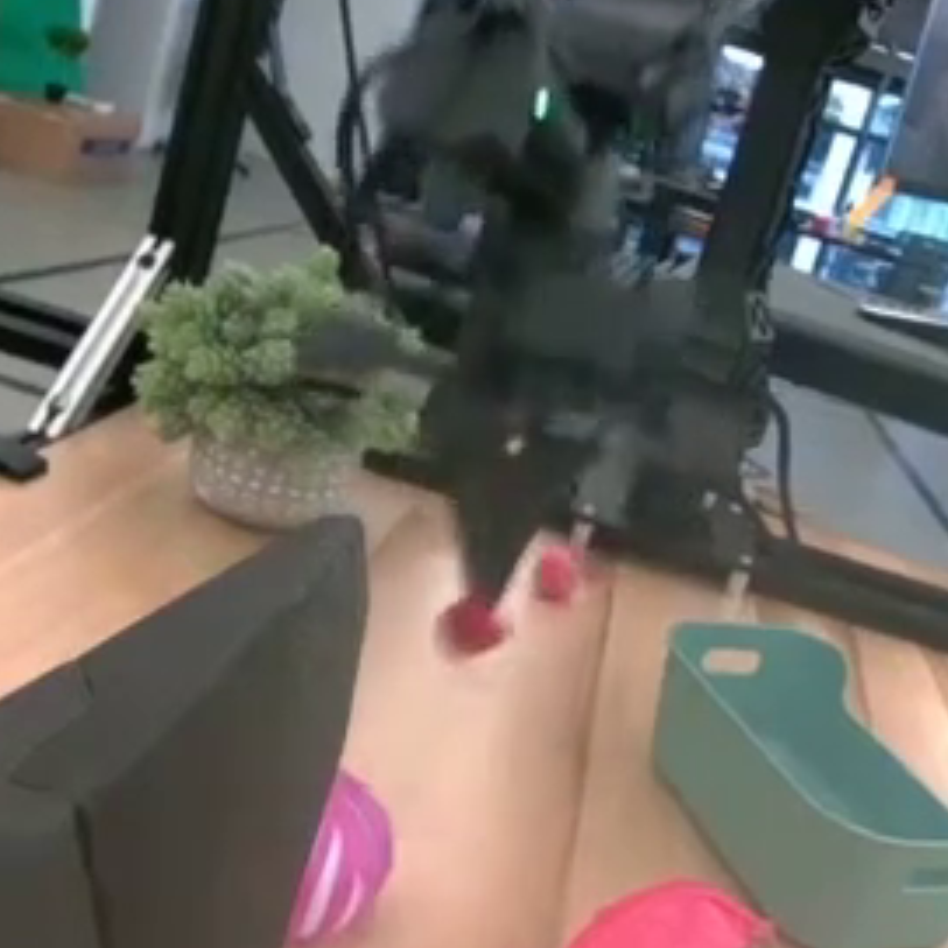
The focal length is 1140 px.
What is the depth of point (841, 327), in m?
1.087
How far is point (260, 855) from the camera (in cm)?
8.0
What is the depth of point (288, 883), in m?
0.086
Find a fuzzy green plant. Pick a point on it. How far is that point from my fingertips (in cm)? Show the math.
Where the fingertips would meet: pixel (698, 552), depth ≈ 10.9 cm
Fuzzy green plant: pixel (215, 383), depth ≈ 57.3 cm
Ahead = object depth - fingertip depth = 57.3 - 10.9 = 46.4 cm
Right of the fingertips ≈ -19.9 cm
Down from the fingertips ≈ -0.6 cm
Straight-line distance = √(ahead² + right² + down²) = √(46.4² + (-19.9)² + (-0.6)²) = 50.5 cm
